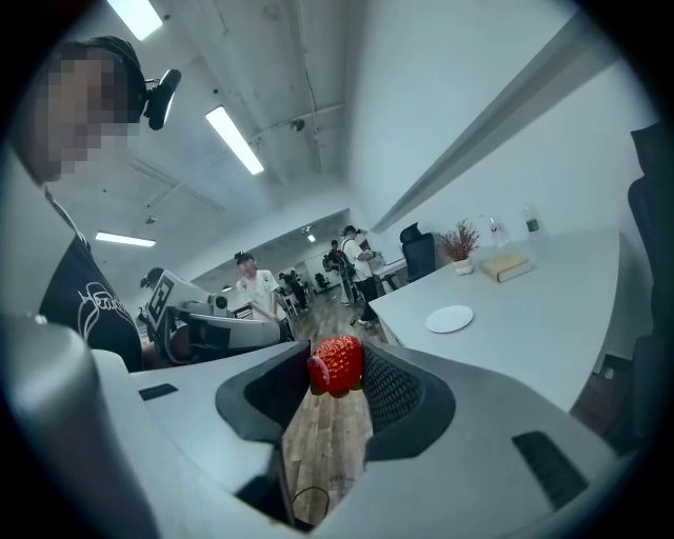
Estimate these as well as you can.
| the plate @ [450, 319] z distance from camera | 43.1 cm |
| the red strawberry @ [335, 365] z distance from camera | 8.6 cm |
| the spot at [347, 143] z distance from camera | 225.5 cm |
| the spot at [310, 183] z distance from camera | 323.4 cm |
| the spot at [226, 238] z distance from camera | 315.8 cm |
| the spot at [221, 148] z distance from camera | 176.5 cm |
